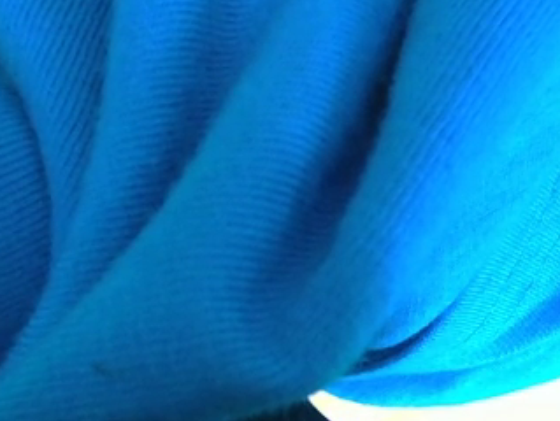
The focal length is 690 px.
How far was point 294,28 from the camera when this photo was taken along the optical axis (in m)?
0.079

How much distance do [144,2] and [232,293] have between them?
1.36 inches

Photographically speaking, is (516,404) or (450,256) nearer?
(450,256)

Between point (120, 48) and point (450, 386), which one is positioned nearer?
point (120, 48)

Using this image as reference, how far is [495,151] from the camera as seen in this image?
3.20 inches

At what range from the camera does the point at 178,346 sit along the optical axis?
0.071 meters

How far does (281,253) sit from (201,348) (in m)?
0.013

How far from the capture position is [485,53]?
0.255 feet

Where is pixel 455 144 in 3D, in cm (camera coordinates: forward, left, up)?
(7.7, -1.9, 0.7)

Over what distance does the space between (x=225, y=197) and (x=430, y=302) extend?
1.29 inches

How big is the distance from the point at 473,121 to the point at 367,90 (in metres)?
0.012

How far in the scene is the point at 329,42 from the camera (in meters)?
0.078

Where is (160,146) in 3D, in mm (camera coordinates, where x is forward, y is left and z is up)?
(79, 14, 7)

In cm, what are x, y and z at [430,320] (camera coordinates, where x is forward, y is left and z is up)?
(9.5, -2.1, -1.5)

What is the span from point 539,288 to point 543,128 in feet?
0.097

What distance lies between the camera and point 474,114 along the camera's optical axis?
0.078 meters

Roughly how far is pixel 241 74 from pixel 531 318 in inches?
2.48

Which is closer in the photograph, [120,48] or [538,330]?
[120,48]

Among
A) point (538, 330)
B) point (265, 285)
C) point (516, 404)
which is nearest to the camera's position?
point (265, 285)

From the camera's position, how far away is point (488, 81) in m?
0.078

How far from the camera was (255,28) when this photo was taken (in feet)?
0.275

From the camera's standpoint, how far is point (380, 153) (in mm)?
78

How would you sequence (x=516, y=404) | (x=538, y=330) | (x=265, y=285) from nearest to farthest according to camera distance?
(x=265, y=285)
(x=538, y=330)
(x=516, y=404)
